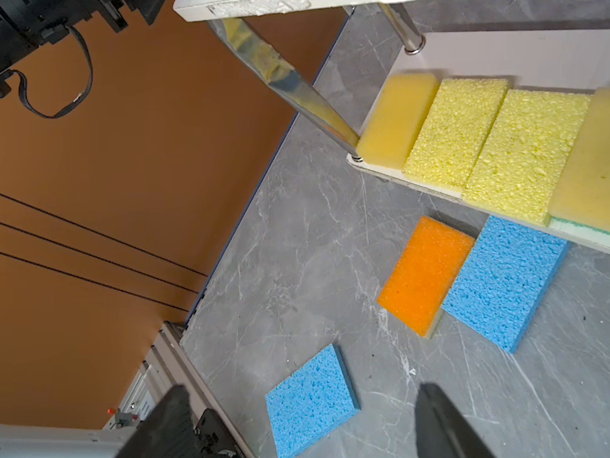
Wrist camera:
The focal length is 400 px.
Q: Which way, right or left, is the correct direction to pan the camera to centre the orange sponge at (435, 252)?
A: right
Q: For the yellow sponge at (510, 186) to be kept by the crop, which half of the frame should be trimmed off, right or left?
A: left
